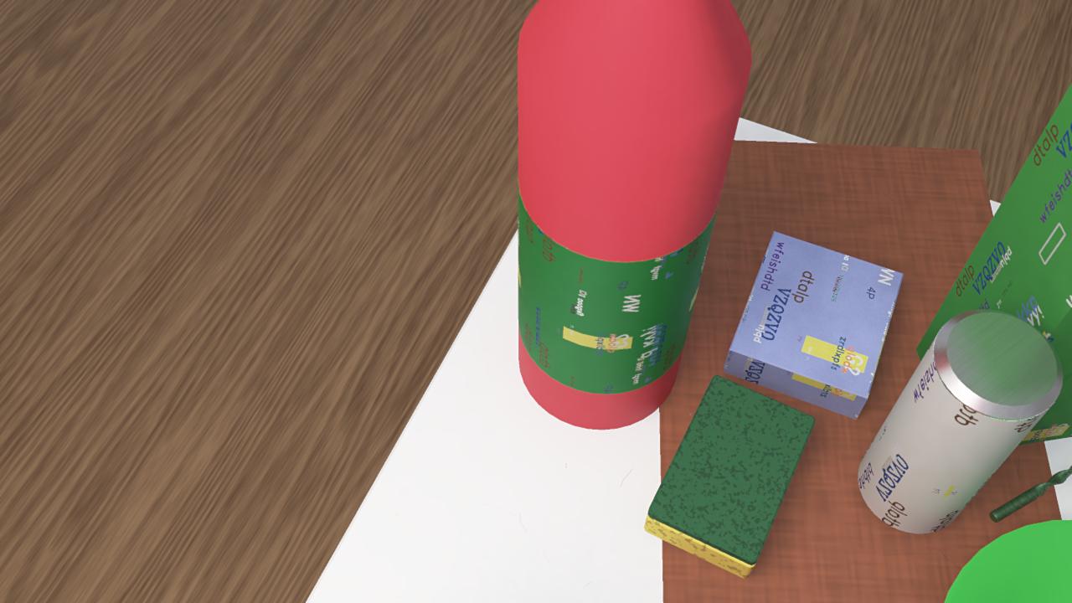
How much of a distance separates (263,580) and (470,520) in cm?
85.8

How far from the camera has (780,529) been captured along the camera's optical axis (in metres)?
0.564

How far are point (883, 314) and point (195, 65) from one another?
145.4 centimetres

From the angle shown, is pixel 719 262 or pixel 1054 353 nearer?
pixel 1054 353

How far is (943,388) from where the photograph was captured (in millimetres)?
464

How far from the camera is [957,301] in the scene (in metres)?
0.566

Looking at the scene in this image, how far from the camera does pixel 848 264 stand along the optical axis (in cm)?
62.3

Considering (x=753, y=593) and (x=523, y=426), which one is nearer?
(x=753, y=593)

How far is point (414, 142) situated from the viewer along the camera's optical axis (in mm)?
1717

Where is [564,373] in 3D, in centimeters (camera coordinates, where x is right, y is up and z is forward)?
(1.4, -3.5, 55.2)

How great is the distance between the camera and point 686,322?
1.781 feet

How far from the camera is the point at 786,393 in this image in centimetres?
60.4

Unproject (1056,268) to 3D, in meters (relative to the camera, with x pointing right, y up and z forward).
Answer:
(0.220, 0.014, 0.474)

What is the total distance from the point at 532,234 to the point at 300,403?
104.8cm

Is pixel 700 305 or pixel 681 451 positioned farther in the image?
pixel 700 305

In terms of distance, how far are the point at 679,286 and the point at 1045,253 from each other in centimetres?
15.7

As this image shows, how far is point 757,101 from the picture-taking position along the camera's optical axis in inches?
69.76
